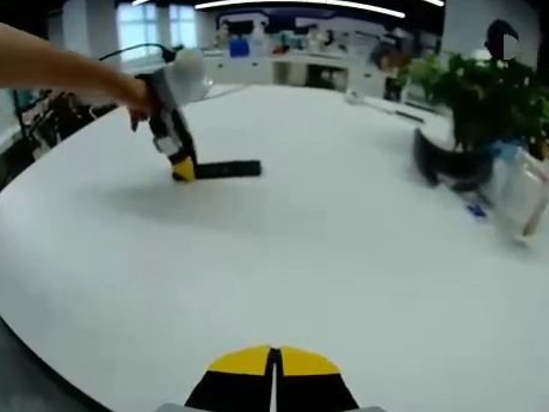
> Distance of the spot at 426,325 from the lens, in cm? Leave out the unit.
20.2
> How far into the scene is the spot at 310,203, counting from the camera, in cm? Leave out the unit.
35.7
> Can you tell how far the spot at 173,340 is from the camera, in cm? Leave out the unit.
19.3
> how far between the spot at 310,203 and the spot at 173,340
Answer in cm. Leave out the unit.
25.1
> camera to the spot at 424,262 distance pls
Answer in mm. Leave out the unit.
270
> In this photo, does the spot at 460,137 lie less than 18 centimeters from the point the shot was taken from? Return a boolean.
False
